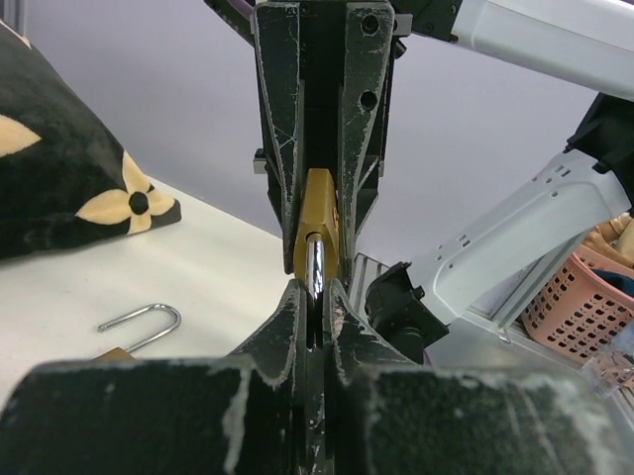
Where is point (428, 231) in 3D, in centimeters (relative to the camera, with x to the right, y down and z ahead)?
(19.1, -1.0, 70.2)

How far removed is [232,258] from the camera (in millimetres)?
572

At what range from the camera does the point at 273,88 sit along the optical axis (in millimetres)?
177

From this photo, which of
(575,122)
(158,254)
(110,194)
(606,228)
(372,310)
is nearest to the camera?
(372,310)

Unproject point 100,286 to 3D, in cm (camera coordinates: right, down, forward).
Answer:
(-24.7, 5.5, 42.6)

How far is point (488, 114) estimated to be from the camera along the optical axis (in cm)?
60.0

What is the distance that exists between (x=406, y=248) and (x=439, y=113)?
24.8 centimetres

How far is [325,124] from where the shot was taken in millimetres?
200

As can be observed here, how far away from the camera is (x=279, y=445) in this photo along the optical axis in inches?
2.40

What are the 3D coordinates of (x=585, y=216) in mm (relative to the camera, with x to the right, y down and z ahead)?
(225, -18, 328)

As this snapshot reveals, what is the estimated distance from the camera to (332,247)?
5.89 inches

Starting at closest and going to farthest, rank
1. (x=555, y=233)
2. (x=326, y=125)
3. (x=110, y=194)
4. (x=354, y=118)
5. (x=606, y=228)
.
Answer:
(x=354, y=118) → (x=326, y=125) → (x=555, y=233) → (x=110, y=194) → (x=606, y=228)

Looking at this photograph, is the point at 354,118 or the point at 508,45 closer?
the point at 354,118

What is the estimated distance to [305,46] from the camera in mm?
184

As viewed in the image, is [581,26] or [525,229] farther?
[525,229]

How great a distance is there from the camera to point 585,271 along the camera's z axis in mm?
631

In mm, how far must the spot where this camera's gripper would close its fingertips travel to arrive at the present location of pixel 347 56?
104

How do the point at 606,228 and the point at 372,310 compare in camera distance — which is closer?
the point at 372,310

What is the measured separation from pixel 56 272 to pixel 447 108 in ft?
1.890

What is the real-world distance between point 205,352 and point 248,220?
376 millimetres

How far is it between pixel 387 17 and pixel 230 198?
2.003 ft

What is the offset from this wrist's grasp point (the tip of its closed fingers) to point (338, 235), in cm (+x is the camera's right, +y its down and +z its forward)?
(0.9, -2.0, 1.9)

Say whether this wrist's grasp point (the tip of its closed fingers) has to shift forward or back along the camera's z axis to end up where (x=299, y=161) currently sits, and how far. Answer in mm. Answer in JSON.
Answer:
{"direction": "forward", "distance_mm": 26}

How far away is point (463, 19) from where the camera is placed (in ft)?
0.832

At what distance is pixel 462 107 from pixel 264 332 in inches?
23.81

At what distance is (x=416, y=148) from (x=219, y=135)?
1.139ft

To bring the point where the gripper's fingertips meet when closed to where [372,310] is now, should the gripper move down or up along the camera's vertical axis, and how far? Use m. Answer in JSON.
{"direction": "down", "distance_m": 0.058}
